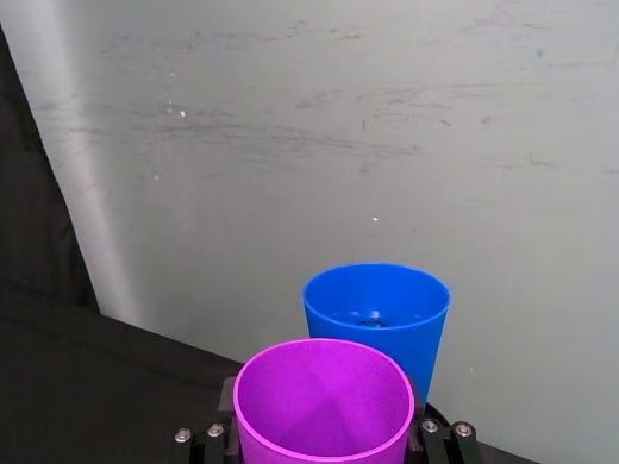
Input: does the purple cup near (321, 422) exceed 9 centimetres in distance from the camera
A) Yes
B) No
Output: A
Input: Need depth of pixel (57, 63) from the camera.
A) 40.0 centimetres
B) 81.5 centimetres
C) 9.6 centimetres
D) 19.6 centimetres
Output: B
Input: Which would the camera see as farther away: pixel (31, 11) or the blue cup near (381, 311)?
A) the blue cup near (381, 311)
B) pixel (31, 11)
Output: B
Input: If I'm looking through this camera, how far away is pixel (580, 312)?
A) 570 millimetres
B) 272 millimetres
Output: A
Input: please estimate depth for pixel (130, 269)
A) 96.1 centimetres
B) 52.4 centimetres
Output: A
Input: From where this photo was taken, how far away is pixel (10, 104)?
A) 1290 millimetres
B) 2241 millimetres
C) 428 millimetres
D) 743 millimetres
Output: D
